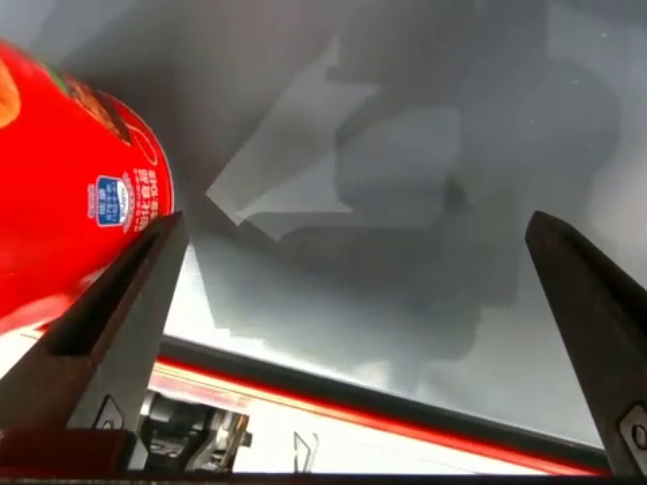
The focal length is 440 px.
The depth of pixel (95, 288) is 8.9 centimetres.
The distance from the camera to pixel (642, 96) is 15.1 centimetres.
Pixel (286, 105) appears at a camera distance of 14.3 centimetres.
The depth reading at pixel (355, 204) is 14.6 centimetres.
